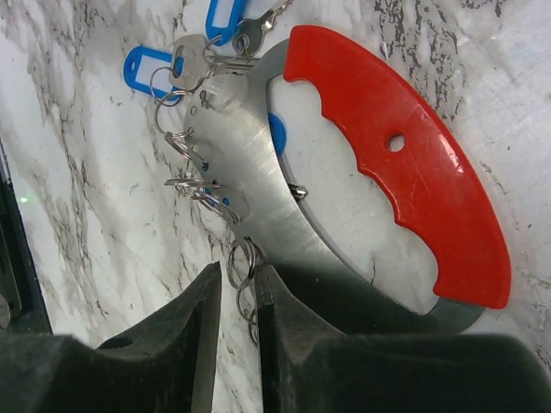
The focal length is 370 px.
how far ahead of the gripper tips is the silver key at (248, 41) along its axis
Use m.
0.077 m.
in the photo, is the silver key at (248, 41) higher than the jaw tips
Yes.
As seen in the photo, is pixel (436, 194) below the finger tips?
No.
